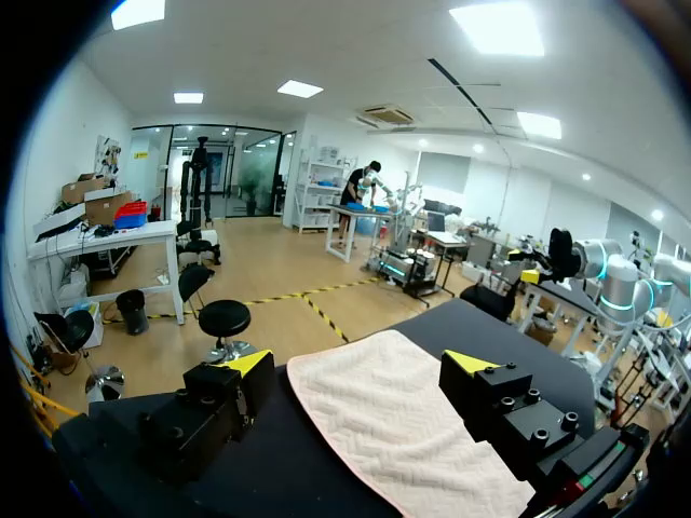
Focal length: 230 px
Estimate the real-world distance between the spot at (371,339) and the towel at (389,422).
22.4 cm

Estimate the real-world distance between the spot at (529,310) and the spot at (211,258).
316.9 cm

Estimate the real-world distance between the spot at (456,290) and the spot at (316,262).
175.4 cm

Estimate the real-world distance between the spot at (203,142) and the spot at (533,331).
365.0 cm

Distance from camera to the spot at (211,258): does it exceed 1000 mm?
yep

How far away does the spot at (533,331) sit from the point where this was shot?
152.5 cm

